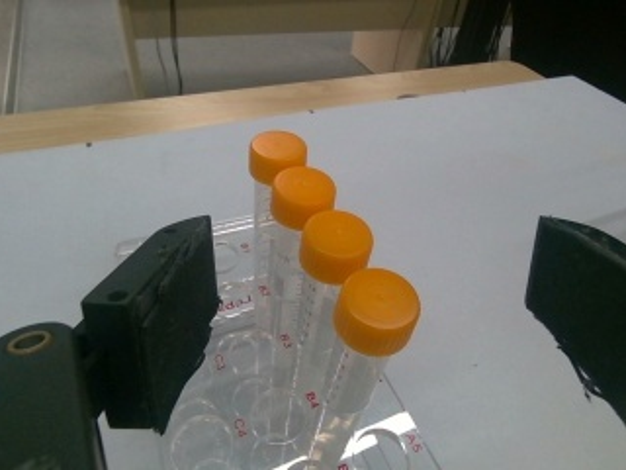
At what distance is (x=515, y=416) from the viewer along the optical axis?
0.213 metres

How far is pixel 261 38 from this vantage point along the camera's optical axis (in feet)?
7.813

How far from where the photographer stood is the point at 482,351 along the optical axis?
23.9 centimetres

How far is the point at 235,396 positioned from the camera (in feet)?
0.667

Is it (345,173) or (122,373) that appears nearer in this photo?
(122,373)

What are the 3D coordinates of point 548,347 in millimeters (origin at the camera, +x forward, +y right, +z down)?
(245, 140, 67)

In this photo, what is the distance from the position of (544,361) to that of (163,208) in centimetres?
26.2

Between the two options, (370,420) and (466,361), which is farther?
(466,361)

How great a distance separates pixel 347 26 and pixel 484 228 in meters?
1.510

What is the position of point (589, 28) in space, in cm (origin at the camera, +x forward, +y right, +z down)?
(110.6, 74.5, -55.6)

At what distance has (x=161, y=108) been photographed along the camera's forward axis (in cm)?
43.4

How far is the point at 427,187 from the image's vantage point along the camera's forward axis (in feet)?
1.144

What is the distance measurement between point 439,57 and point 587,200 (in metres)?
1.594

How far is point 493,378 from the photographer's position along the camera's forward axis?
227mm

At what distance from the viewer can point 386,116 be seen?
1.402 feet

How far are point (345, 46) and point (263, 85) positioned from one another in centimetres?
73.6

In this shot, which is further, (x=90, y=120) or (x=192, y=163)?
(x=90, y=120)
